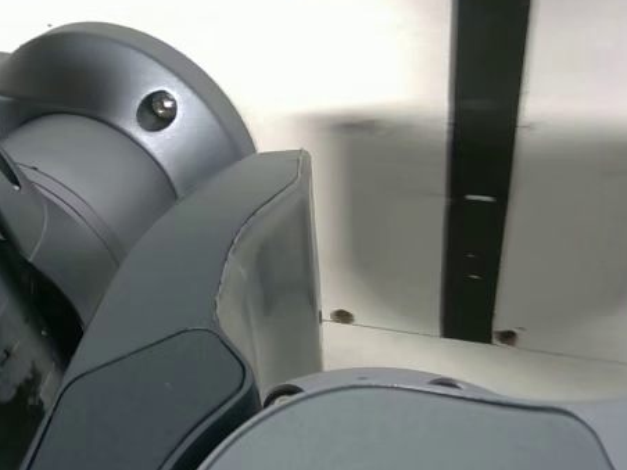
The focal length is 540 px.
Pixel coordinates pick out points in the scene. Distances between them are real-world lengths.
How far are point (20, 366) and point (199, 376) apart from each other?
0.081 metres

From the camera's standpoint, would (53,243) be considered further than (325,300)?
No

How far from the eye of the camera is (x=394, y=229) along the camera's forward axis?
0.633ft

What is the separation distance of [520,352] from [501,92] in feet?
0.359

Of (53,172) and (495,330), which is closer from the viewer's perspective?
(53,172)

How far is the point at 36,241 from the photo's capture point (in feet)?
0.426

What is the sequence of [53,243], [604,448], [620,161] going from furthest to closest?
1. [620,161]
2. [53,243]
3. [604,448]

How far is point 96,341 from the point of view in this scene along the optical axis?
75 millimetres

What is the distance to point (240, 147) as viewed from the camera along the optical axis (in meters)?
0.179

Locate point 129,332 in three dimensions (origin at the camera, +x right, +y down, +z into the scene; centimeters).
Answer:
(-2.6, 1.4, 7.6)

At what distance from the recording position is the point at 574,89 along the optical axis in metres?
0.147

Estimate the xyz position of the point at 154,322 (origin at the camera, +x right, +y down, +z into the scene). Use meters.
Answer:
(-0.022, 0.012, 0.077)

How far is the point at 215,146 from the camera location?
17.5 cm

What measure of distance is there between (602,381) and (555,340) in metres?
0.028

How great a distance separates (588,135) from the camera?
0.504ft

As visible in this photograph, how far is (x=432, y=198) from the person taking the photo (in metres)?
0.181

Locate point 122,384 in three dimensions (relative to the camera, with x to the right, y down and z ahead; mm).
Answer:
(-24, 19, 69)

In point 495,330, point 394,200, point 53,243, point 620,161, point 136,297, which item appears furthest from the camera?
point 495,330

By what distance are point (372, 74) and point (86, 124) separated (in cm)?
8.9

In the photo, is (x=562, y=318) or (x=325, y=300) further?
(x=325, y=300)

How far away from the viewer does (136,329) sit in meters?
0.076

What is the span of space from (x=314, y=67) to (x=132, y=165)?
0.063m

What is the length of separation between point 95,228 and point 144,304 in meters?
0.078
